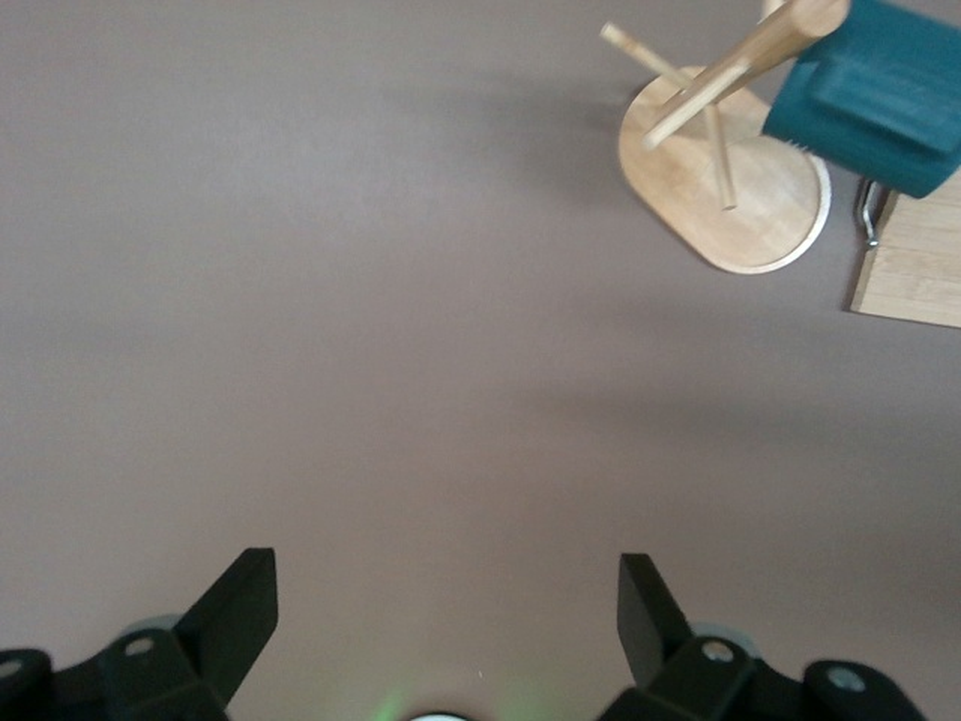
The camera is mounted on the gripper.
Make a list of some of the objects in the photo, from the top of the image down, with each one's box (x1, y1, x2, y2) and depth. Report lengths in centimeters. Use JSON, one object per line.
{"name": "wooden board", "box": [619, 78, 830, 273], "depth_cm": 54.8}
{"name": "wooden board", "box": [851, 171, 961, 327], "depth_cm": 55.4}

